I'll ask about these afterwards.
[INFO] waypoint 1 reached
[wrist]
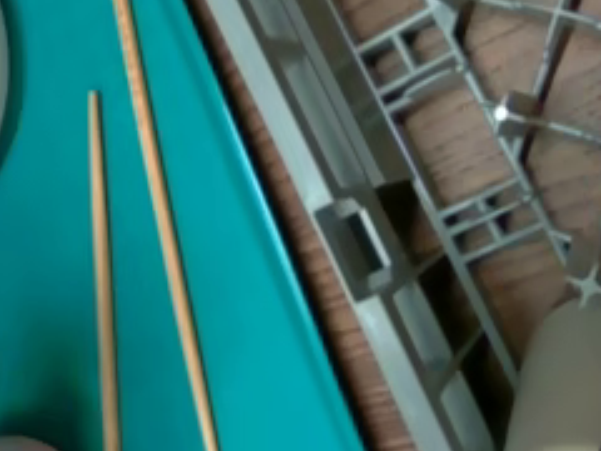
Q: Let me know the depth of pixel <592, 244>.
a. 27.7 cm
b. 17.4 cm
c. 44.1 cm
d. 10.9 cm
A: a
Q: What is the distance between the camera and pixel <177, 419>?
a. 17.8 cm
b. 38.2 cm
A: b
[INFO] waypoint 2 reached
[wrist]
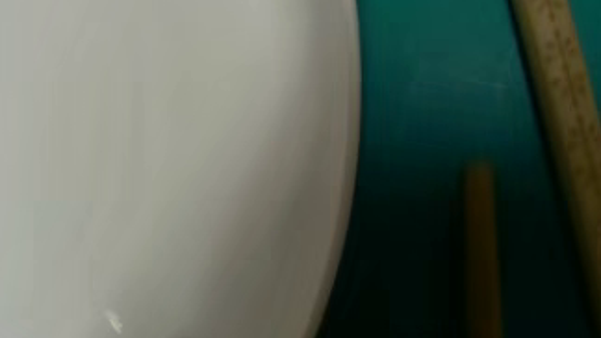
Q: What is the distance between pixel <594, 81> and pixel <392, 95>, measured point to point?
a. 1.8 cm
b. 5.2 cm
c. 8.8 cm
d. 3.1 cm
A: d
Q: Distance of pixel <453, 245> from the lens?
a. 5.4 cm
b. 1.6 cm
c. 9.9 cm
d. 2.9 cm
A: c
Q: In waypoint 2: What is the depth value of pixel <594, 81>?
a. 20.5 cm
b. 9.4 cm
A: b
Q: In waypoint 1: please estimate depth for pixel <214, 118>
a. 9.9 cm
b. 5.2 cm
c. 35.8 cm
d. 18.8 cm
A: c
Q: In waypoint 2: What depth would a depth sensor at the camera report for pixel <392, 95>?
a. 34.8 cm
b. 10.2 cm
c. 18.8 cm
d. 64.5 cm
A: b
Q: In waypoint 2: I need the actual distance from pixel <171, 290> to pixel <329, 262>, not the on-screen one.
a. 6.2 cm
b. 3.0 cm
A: b
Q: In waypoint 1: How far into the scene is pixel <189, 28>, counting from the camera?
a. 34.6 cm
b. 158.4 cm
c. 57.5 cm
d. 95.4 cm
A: a
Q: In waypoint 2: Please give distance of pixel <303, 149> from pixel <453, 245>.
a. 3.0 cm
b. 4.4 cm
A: a
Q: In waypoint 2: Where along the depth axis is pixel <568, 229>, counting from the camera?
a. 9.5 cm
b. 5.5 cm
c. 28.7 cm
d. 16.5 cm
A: a
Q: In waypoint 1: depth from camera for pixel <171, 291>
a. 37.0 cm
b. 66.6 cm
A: a
